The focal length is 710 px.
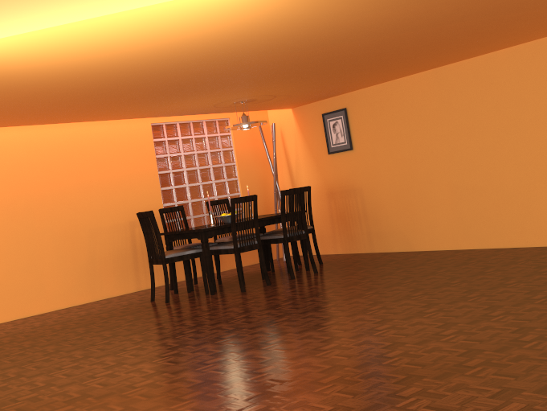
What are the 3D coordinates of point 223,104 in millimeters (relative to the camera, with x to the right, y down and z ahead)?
(-485, -987, 6890)

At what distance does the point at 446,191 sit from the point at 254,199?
75.4 inches

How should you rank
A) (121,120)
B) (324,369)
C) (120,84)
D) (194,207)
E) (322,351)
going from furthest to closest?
(194,207) → (121,120) → (120,84) → (322,351) → (324,369)

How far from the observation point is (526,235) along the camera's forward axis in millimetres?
6334

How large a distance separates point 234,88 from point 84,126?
1.90 m

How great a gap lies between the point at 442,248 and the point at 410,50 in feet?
7.43

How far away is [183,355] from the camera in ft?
12.9

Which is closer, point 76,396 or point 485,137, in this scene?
point 76,396

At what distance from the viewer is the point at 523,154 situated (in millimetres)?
6243

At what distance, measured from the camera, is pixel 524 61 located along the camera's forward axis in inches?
241

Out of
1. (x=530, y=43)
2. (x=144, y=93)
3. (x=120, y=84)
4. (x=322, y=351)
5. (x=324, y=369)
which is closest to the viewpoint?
(x=324, y=369)

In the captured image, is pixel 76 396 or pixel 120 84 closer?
pixel 76 396

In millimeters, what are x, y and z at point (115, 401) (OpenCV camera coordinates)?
(-704, 870, 3173)

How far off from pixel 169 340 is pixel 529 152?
3.57m

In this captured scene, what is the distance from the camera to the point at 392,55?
5.58 metres

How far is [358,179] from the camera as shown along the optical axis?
7.67 metres

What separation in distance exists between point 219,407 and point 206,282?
3441mm

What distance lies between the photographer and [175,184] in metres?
7.69

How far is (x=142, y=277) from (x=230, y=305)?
211 centimetres

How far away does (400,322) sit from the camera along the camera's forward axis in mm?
3993

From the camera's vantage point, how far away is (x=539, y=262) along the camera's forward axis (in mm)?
5406

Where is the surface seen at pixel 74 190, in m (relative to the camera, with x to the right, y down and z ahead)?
(-1.96, -0.15, 6.89)

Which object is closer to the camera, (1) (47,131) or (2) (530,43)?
(2) (530,43)
